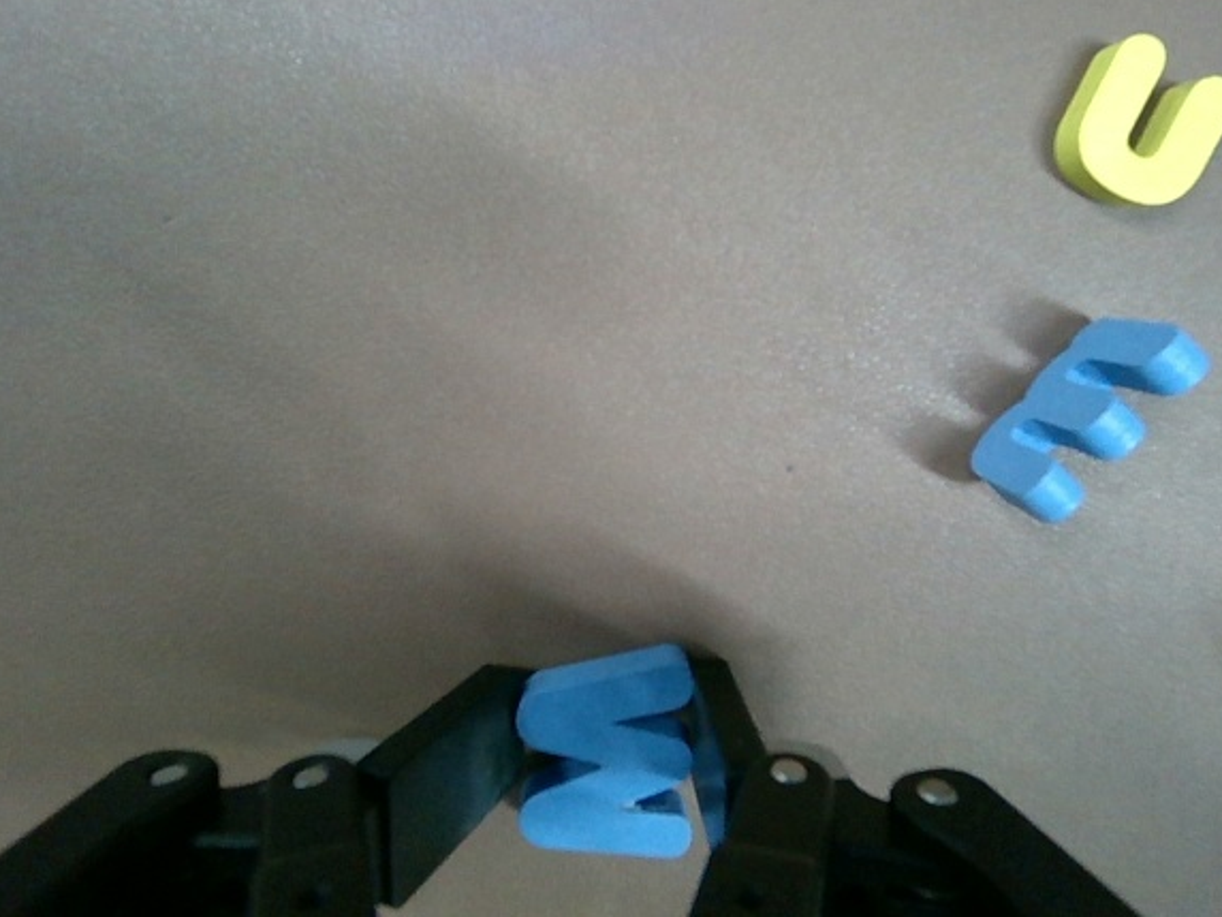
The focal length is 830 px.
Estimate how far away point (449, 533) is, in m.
0.14
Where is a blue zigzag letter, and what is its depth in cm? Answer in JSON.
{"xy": [1071, 409], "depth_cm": 13.4}
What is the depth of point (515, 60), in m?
0.13
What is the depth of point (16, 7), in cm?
12.7
